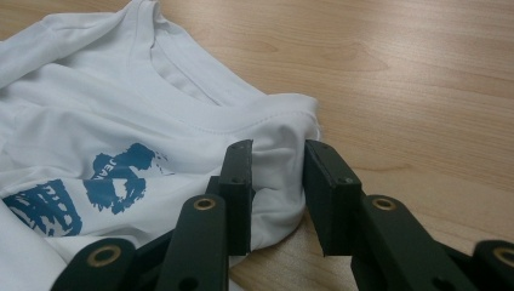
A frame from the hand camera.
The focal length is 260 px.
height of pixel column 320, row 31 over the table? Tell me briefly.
Relative to the table, the height of pixel column 320, row 31 is 0 mm.

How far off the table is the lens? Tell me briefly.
The lens's height over the table is 112 mm.

